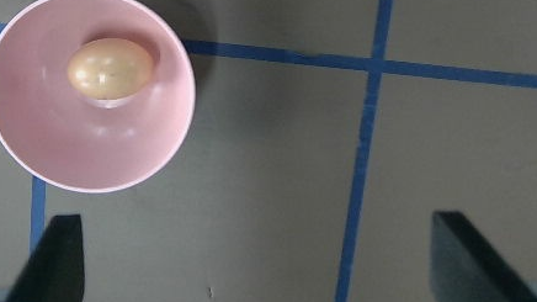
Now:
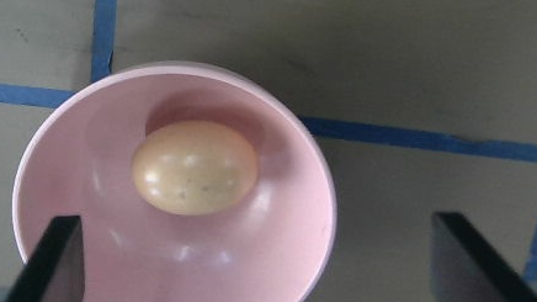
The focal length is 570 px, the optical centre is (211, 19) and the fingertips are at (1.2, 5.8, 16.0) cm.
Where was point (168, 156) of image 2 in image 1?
[90, 58]
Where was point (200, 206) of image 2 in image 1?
[111, 90]
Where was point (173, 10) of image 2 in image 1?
out of view
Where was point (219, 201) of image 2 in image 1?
[125, 89]
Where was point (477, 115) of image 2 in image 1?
[309, 36]
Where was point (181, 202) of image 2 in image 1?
[98, 87]
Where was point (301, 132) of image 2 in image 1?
[179, 44]
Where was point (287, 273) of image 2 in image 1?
[169, 138]
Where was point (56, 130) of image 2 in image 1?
[13, 38]
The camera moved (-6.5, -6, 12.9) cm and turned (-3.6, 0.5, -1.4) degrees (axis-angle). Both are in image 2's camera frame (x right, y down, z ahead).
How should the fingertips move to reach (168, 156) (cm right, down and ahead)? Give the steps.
Same point in image 1: (90, 58)
Lens distortion: small
Corrected for the turn = (90, 58) rotated by (3.6, -0.5, 1.4) degrees = (85, 19)
Disparity in y = 19 - 156 = -137 px
Pixels from centre = 19 - 19 = 0 px
Depth = (focal length × move down - pixels from centre × move ahead) / disparity = (570 × (-6) - 0 × 12.9) / (-137) = (-3420 - 0) / (-137) = -3420 / (-137) = 25.0 cm
Right of the camera = (x - centre x) × depth / focal length = (168 - 211) × 25.0 / 570 = -1.9 cm
Down from the camera = (y - centre y) × depth / focal length = (156 - 19) × 25.0 / 570 = 6.0 cm
From the fingertips = (right, down, depth) - fingertips = (-1.9, 6.0, 25.0) - (1.2, 5.8, 16.0) = (-3.1, 0.2, 9.0) cm
If I closed now, would that point be between the fingertips? no
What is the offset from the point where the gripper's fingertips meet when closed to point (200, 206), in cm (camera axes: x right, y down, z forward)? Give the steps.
Same point in image 1: (111, 90)
Lens distortion: small
Corrected for the turn = (111, 90) rotated by (3.6, -0.5, 1.4) degrees = (105, 51)
Disparity in y = 51 - 206 = -155 px
Pixels from centre = 51 - 19 = 32 px
Depth = (focal length × move down - pixels from centre × move ahead) / disparity = (570 × (-6) - 32 × 12.9) / (-155) = (-3420 - 412.8) / (-155) = -3832.8 / (-155) = 24.7 cm
Right of the camera = (x - centre x) × depth / focal length = (200 - 211) × 24.7 / 570 = -0.5 cm
Down from the camera = (y - centre y) × depth / focal length = (206 - 19) × 24.7 / 570 = 8.1 cm
From the fingertips = (right, down, depth) - fingertips = (-0.5, 8.1, 24.7) - (1.2, 5.8, 16.0) = (-1.7, 2.3, 8.7) cm
If I closed now, would that point be between the fingertips? no
